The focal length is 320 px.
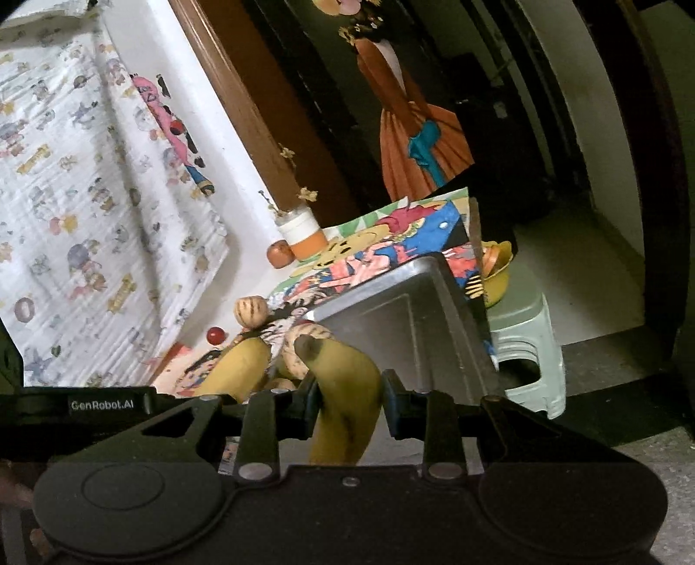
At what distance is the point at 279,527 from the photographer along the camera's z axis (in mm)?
42

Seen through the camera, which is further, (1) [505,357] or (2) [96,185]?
(1) [505,357]

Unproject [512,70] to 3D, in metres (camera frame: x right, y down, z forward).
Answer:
(1.119, -1.595, 1.632)

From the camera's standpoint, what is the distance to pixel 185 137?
0.60m

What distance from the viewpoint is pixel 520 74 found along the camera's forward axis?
1610 mm

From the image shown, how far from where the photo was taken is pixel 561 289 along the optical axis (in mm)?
1142

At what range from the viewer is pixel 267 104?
659 millimetres

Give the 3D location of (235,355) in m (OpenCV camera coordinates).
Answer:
(-0.085, 0.041, 0.224)

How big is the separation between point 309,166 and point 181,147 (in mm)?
320

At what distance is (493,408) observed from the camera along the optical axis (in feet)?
0.27

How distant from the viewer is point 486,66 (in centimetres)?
169.0

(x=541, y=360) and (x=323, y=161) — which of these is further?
(x=323, y=161)

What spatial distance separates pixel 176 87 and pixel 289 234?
1.616 feet

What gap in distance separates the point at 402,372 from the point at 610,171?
128.9 centimetres

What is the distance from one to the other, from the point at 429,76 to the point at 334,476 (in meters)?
1.43

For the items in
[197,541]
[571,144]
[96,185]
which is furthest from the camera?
[571,144]

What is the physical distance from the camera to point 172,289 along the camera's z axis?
51.5 centimetres

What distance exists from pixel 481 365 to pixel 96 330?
0.49m

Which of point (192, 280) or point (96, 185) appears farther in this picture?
point (192, 280)

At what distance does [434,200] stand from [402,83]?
2.287ft

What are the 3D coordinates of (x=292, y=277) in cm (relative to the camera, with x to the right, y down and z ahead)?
(-11.3, -4.2, 61.9)

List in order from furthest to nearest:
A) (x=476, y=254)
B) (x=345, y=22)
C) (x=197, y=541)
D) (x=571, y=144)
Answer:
(x=571, y=144) > (x=345, y=22) > (x=476, y=254) > (x=197, y=541)

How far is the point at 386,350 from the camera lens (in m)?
0.28
